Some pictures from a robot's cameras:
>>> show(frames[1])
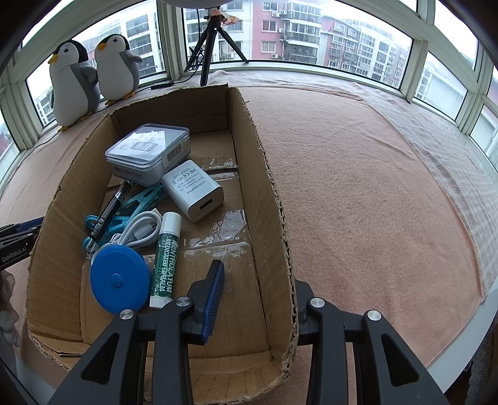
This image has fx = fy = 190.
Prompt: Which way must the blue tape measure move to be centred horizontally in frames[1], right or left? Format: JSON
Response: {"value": "right"}

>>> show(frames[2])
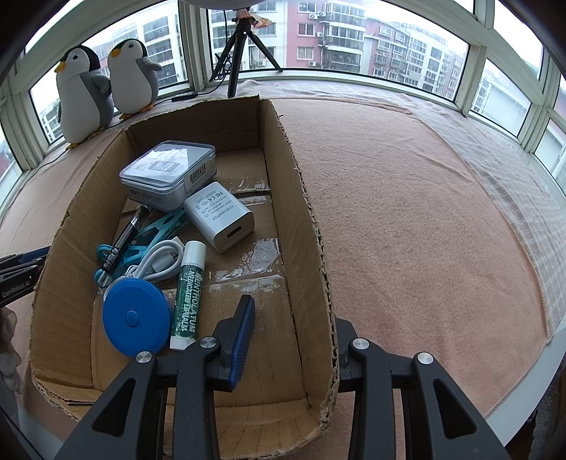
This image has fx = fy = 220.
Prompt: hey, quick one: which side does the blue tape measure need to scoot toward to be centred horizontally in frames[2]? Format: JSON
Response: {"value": "right"}

